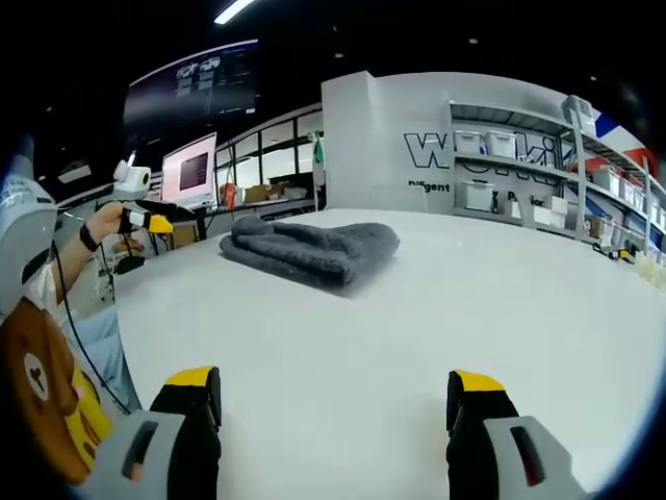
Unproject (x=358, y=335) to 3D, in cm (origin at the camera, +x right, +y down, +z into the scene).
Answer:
(2.1, 6.1, 18.7)

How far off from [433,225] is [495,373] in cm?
64.6

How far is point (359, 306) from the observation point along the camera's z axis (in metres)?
0.234

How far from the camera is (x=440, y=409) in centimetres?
10.4

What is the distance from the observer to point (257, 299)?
10.23 inches

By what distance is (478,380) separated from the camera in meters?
0.076

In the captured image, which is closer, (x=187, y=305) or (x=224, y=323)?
(x=224, y=323)

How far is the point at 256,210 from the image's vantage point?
2.147 metres

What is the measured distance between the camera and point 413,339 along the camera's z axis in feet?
0.573

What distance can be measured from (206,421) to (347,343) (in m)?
0.138

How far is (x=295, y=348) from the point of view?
6.86 inches

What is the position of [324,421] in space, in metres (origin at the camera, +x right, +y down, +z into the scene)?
(-0.006, 0.092, 0.107)

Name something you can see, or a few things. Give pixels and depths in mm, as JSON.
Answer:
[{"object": "monitor", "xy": [190, 171], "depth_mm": 619}]

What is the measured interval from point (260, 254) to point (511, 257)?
49.9cm

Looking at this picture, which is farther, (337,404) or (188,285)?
(188,285)

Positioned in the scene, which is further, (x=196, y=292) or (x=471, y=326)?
(x=196, y=292)

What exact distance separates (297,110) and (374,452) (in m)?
4.373

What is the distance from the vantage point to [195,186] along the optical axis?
629mm
